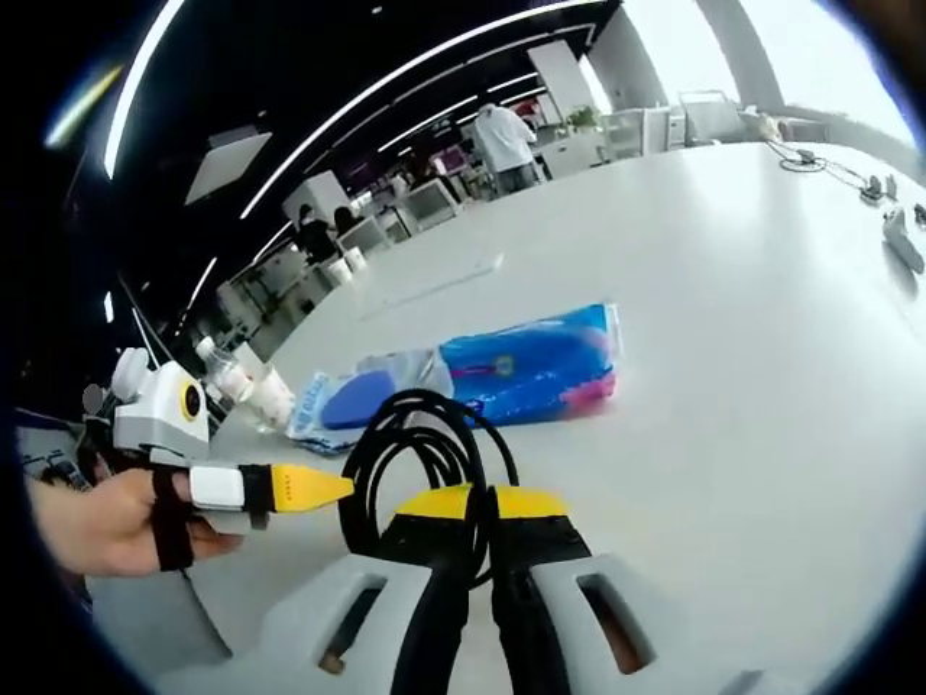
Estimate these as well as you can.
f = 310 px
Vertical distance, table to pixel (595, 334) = 2.6 centimetres
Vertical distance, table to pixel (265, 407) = 5.5 centimetres
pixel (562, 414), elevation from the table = 0.0 centimetres
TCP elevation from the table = 4.4 centimetres
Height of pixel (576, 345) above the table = 2.0 centimetres
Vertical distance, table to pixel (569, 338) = 2.4 centimetres
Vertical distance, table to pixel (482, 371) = 1.7 centimetres
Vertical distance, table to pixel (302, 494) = 7.3 centimetres
